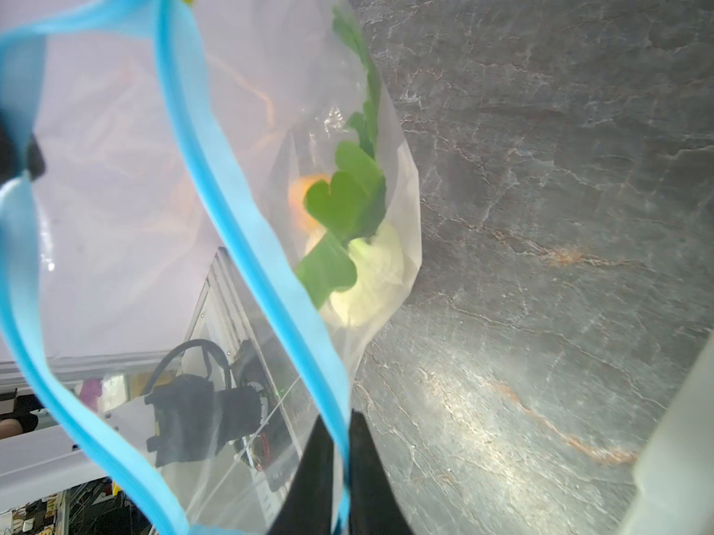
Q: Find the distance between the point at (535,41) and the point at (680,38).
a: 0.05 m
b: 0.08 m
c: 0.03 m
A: b
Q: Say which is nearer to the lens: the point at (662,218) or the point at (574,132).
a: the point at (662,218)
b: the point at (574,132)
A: a
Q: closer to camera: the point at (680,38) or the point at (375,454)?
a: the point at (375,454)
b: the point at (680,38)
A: a
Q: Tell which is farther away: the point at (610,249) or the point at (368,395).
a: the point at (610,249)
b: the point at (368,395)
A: b
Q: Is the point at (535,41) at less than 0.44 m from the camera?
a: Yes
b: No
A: a
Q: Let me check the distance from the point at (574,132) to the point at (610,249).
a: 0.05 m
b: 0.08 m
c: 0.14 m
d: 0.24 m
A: b
